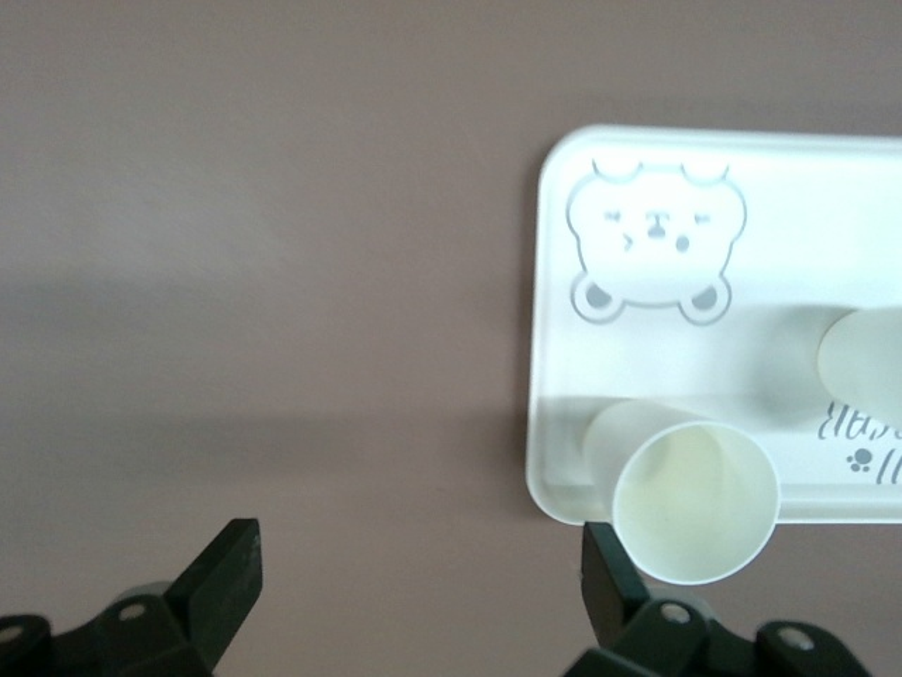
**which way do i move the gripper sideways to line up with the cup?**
right

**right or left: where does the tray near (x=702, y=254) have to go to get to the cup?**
right

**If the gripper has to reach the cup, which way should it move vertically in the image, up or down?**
up

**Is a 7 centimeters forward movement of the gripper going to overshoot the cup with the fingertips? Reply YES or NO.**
NO

